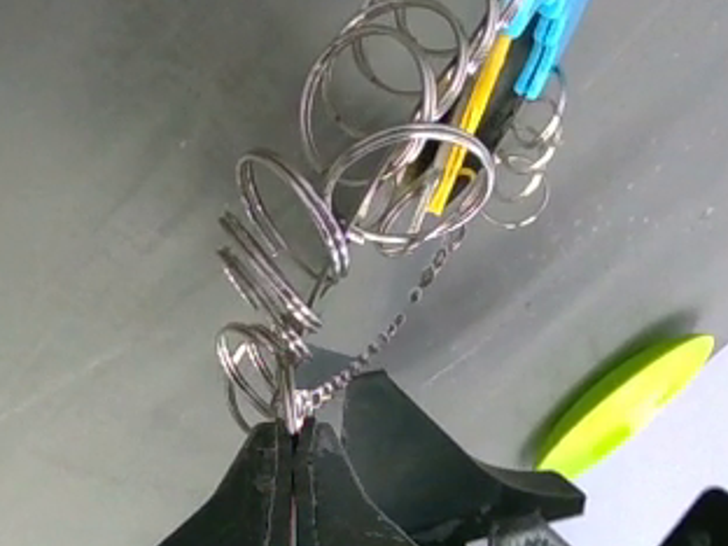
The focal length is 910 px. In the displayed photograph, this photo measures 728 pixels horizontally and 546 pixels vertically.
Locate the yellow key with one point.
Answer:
(467, 129)

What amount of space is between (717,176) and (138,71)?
1.087 ft

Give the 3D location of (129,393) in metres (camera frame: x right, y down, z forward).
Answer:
(-0.067, 0.034, 0.253)

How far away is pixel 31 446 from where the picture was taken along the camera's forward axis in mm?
242

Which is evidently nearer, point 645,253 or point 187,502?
point 187,502

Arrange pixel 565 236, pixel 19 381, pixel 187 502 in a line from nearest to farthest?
pixel 19 381, pixel 187 502, pixel 565 236

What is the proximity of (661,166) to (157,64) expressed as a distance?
0.263 m

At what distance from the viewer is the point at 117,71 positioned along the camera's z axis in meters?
0.170

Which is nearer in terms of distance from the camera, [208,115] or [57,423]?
[208,115]

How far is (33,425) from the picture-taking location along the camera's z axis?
0.771ft

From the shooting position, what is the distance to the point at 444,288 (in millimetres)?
336

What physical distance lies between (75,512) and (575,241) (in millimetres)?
223

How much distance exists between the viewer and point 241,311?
0.852ft

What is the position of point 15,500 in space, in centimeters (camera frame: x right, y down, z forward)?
(-10.2, 6.7, 25.6)

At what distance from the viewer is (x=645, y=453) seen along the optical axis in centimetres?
79.4

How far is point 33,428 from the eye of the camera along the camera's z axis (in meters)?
0.236

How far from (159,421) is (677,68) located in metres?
0.212

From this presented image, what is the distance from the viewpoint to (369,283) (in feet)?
0.979
